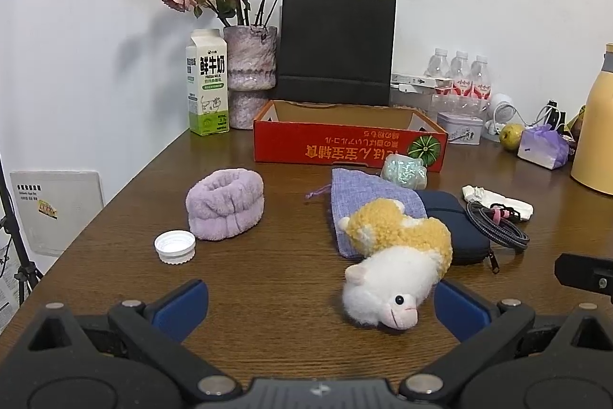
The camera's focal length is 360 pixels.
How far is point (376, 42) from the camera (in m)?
0.727
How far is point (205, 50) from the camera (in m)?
0.672
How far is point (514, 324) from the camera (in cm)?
7.9
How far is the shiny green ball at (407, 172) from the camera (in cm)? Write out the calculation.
True size ≈ 6.1 cm
Edge pixels: (382, 167), (426, 176)
Size in the image = √((426 − 382)² + (176 − 167)²) = 45 px
Depth = focal length × true size / size in the image = 360 × 6.1 / 45 = 48.8 cm
